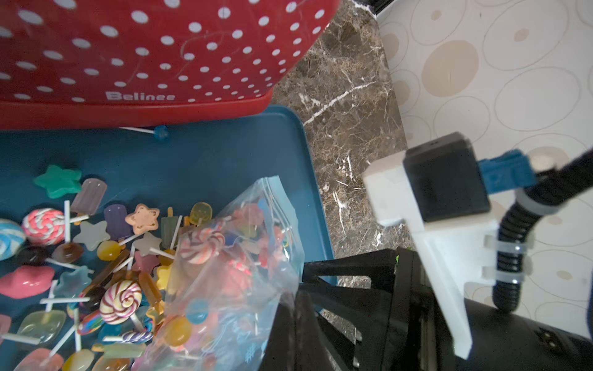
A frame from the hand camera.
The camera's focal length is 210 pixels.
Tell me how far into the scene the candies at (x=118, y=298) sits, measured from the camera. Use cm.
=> 15 centimetres
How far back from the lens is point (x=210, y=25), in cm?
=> 11 centimetres
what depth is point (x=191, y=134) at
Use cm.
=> 22 centimetres
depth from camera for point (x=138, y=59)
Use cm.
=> 12 centimetres
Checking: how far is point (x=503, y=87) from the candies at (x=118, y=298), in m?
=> 0.65 metres
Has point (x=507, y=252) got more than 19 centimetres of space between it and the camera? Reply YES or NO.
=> NO
